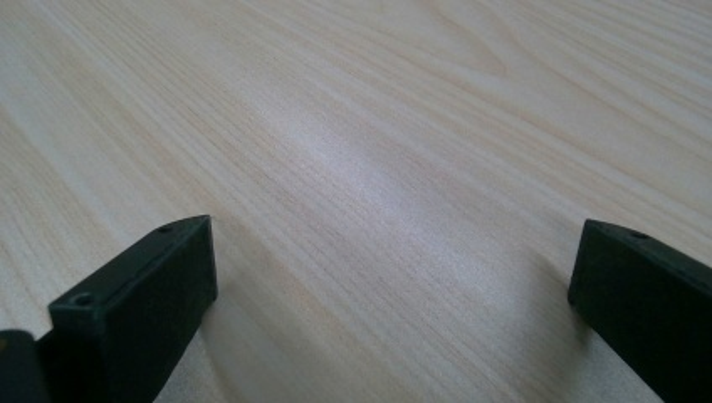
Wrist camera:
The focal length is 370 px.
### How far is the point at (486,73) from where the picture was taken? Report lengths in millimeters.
133 millimeters

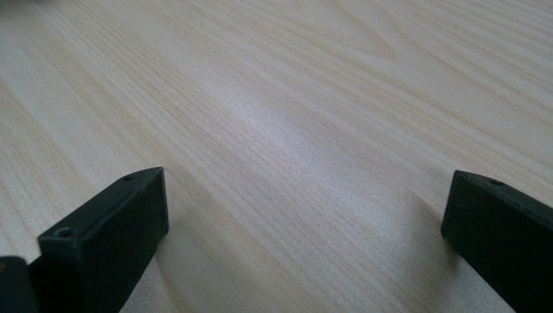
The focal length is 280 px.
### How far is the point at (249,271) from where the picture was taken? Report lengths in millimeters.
92 millimeters

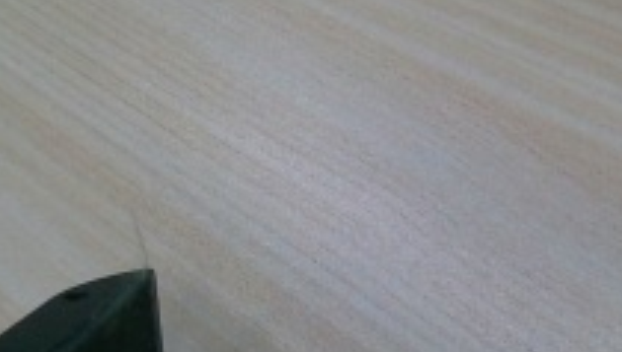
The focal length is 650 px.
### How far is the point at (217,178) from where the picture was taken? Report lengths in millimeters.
122 millimeters

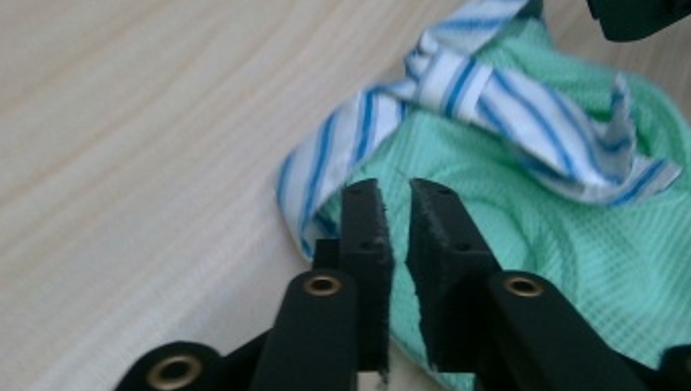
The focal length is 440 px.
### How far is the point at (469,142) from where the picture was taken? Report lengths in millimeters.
160 millimeters

